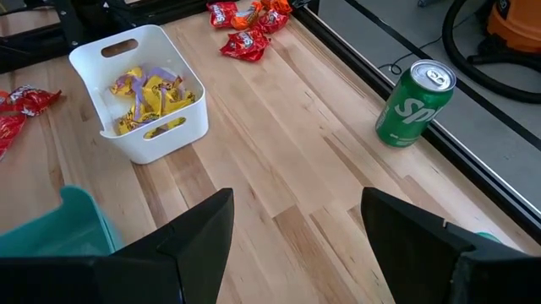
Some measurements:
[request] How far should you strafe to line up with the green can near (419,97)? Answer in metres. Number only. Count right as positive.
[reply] 0.163
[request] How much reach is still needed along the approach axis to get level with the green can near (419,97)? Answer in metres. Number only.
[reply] 0.237
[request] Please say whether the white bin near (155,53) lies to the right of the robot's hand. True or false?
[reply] False.
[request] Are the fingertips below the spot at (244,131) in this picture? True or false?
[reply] True.
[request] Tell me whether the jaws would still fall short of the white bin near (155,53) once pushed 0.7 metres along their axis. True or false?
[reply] False.
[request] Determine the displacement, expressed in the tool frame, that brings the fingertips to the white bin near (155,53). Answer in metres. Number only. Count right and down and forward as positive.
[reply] (-0.213, -0.050, 0.387)
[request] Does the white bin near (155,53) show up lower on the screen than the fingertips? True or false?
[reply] False.
